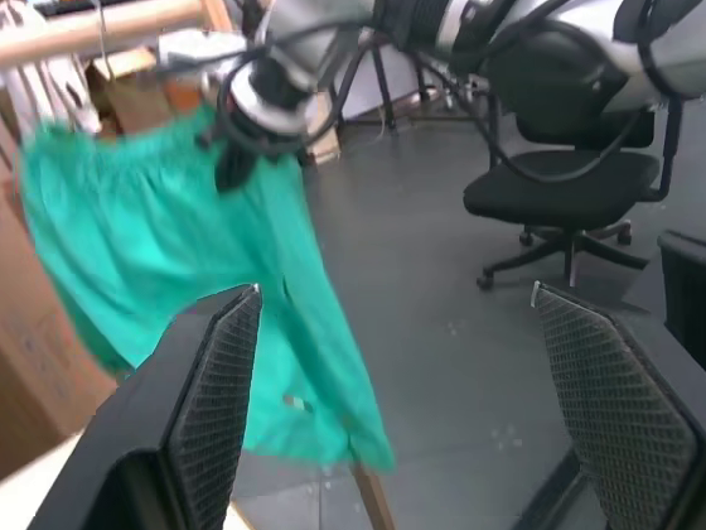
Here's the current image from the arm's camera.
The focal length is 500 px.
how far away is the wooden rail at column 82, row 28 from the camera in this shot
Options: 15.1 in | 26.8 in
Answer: 15.1 in
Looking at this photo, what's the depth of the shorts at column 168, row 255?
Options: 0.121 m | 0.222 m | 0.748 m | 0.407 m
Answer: 0.407 m
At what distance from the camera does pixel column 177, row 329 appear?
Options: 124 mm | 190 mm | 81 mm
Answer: 81 mm
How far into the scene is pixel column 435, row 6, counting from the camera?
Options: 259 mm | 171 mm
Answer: 259 mm
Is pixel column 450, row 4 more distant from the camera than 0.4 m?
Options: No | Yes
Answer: No
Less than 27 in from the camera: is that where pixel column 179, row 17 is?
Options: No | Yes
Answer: Yes
